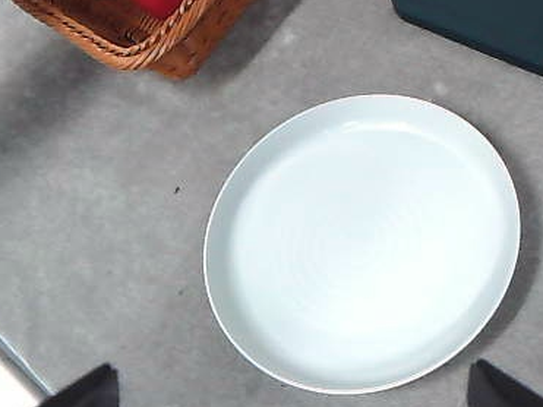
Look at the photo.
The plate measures 7.3 in across.
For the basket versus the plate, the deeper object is the basket.
